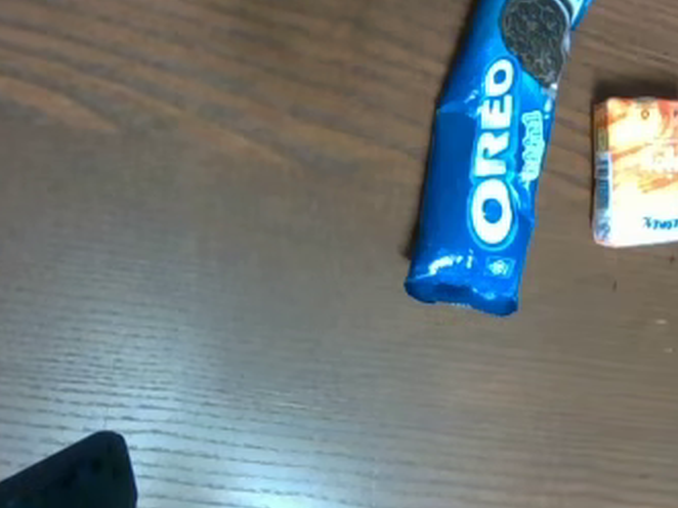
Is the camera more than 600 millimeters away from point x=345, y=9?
no
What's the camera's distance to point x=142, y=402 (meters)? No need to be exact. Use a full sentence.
Along the camera's viewing axis, point x=142, y=402 is 0.32 meters out.
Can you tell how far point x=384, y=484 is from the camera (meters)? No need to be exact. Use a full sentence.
The camera sees point x=384, y=484 at a depth of 0.34 meters.
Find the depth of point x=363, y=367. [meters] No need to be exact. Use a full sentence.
The camera is separated from point x=363, y=367 by 0.33 meters.
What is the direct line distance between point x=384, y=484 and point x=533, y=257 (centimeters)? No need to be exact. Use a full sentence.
Point x=384, y=484 and point x=533, y=257 are 14 centimeters apart.
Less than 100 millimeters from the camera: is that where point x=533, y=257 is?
no
